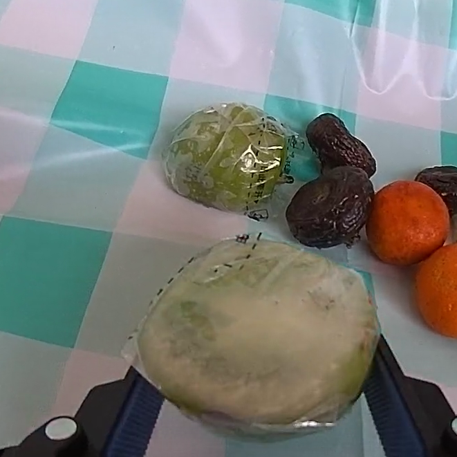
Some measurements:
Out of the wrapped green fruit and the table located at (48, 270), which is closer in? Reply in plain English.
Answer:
Looks like the table.
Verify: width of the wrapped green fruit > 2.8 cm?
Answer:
yep
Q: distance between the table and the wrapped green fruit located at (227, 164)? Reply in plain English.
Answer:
I'd say 9.0 cm.
